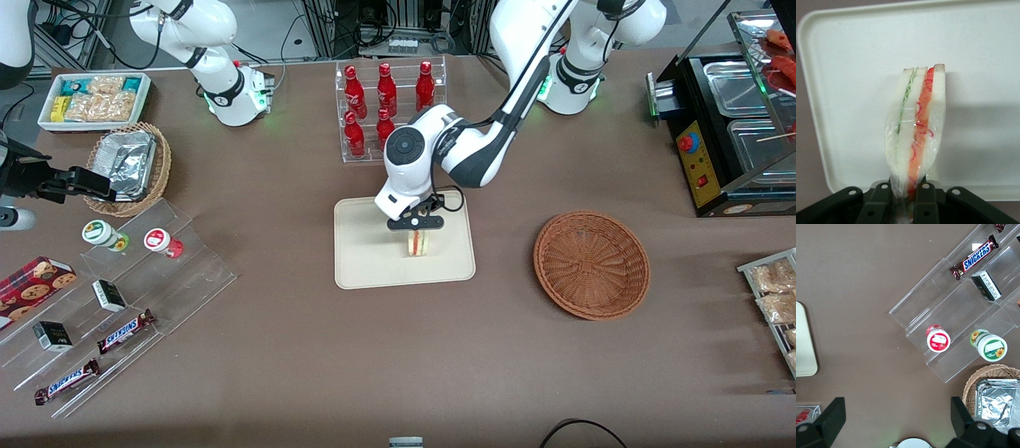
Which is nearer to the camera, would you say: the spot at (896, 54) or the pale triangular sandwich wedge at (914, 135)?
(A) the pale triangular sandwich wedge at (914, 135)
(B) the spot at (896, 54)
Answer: A
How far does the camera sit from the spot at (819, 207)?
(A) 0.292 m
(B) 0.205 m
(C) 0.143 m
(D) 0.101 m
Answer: D
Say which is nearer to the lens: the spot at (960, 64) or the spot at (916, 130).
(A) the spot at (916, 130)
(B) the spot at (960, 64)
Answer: A
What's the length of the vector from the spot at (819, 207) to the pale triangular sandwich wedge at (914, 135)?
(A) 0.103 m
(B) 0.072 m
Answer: B
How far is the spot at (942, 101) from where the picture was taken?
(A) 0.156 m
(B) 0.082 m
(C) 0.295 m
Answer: A
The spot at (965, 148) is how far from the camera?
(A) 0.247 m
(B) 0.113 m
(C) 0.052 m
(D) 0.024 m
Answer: A
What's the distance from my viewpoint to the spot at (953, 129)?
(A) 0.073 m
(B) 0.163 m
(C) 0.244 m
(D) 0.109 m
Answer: C
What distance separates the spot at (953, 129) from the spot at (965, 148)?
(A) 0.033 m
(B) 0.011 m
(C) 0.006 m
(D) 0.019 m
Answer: A
